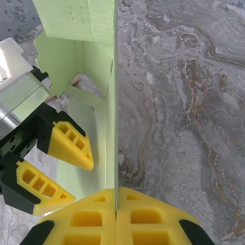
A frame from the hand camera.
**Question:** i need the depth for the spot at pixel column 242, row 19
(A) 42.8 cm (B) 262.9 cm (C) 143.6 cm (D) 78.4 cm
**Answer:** A

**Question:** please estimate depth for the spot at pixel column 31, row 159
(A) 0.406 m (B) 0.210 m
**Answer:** A

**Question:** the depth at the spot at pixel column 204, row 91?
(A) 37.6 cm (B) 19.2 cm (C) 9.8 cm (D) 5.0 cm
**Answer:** A

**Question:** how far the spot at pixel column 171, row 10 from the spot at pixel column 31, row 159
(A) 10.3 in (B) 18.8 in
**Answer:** B

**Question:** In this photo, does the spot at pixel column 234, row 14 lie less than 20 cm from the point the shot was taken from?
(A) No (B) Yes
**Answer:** A

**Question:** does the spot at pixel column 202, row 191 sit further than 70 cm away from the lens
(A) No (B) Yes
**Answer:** A

